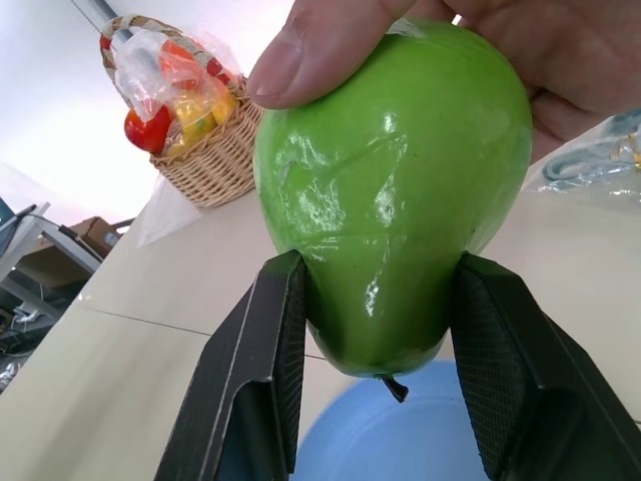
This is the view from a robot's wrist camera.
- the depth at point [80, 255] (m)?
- 1.074 meters
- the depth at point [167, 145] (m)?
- 0.555 meters
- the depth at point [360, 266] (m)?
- 0.080 meters
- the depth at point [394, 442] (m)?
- 0.272 meters
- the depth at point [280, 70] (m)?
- 0.079 meters
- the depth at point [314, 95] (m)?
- 0.082 meters
